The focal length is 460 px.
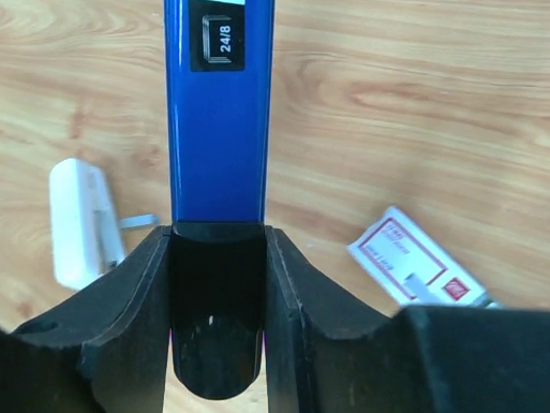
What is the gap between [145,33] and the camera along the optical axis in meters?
0.388

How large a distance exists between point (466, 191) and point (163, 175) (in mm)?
212

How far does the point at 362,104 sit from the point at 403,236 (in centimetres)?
9.4

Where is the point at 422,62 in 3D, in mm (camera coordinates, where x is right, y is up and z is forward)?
(96, 94, 311)

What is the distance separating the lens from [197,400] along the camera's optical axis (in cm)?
31.5

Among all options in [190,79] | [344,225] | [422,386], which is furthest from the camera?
[344,225]

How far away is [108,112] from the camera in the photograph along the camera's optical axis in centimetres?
38.5

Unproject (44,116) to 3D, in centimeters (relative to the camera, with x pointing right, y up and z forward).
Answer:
(-21.8, 8.5, 40.8)

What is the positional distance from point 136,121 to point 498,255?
0.277 meters

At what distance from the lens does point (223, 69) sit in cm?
11.0

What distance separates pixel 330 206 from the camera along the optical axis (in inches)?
12.28

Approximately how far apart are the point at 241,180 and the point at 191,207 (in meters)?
0.015

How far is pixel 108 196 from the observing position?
36.1 centimetres

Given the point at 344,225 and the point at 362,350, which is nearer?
the point at 362,350

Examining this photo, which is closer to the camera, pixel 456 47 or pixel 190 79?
pixel 190 79

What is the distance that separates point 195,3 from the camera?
0.103m

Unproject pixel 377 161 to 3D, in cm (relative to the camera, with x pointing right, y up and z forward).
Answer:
(6.5, 2.9, 30.8)

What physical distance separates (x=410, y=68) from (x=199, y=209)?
0.779 ft

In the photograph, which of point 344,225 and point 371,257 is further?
point 344,225

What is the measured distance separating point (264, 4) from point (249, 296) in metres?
0.075

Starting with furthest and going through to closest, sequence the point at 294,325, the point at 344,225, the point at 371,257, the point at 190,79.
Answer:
1. the point at 344,225
2. the point at 371,257
3. the point at 190,79
4. the point at 294,325

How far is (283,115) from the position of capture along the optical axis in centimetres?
33.4

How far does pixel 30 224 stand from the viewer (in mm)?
388
